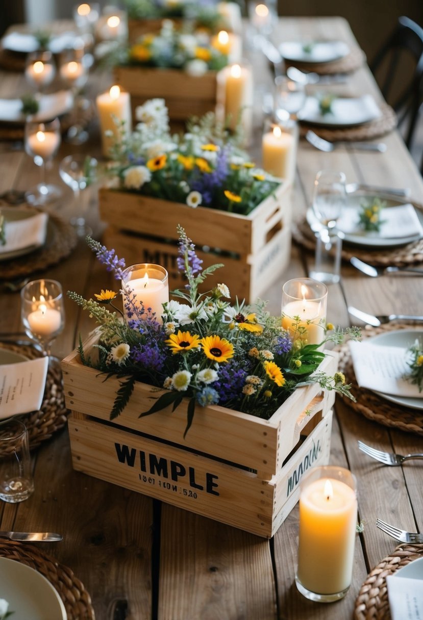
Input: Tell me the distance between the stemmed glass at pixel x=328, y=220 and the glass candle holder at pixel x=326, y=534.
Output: 2.5 feet
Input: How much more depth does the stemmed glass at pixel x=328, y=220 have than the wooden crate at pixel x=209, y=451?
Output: 1.6 feet
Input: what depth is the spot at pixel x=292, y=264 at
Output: 7.2 feet
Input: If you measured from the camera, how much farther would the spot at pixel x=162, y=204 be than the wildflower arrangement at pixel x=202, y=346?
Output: 1.6 feet
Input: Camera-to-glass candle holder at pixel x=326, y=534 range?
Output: 4.7 feet
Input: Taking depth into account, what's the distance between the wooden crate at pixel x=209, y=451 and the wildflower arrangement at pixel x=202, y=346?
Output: 0.5 feet
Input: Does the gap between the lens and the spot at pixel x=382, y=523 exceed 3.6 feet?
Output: yes
